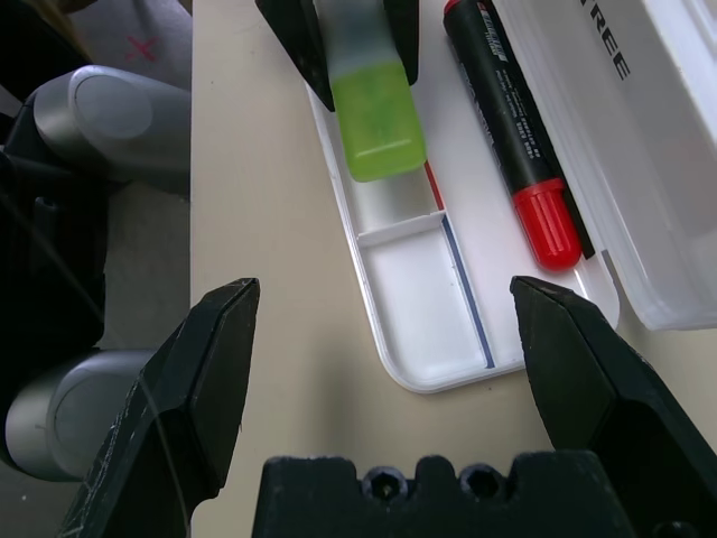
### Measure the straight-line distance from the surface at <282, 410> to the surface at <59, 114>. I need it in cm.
approx. 31.8 centimetres

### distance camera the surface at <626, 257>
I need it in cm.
approx. 14.6 centimetres

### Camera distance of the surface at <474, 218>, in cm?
approx. 17.6 centimetres

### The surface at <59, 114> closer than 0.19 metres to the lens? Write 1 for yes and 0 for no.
0

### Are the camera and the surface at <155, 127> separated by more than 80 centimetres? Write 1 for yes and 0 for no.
0

